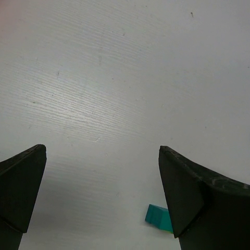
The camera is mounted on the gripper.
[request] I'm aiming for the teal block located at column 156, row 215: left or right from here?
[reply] Right
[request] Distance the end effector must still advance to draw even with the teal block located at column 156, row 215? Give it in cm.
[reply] 0.5 cm
